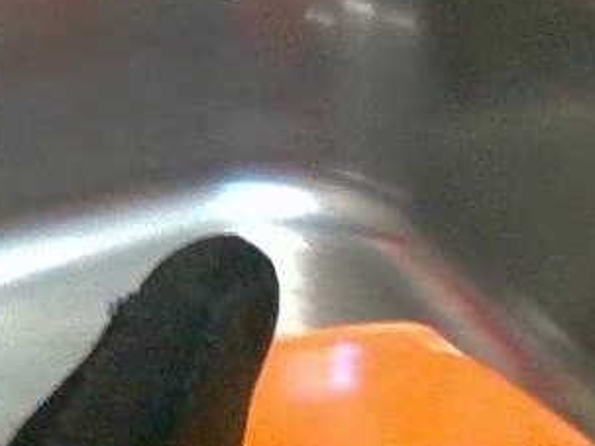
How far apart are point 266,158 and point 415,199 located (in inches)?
2.83

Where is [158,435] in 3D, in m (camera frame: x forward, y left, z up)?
(0.064, 0.011, -0.017)

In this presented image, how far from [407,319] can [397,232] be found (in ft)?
0.147

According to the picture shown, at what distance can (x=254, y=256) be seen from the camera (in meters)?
0.095

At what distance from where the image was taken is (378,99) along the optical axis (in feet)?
1.149

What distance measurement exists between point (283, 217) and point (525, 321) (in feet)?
0.405

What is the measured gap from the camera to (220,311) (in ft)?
0.264

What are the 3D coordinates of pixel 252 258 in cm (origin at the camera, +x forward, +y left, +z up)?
(9.4, 0.5, -0.4)

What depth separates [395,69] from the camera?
0.340m

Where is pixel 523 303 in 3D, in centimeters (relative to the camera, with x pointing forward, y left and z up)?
(33.1, -9.7, -3.5)

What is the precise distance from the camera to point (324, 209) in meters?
0.381

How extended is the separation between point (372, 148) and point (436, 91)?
0.045 metres

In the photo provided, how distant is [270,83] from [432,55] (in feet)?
0.236

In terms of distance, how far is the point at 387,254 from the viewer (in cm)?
37.2

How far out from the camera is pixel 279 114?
358 mm

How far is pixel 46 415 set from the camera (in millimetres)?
66

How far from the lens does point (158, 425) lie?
0.211 ft
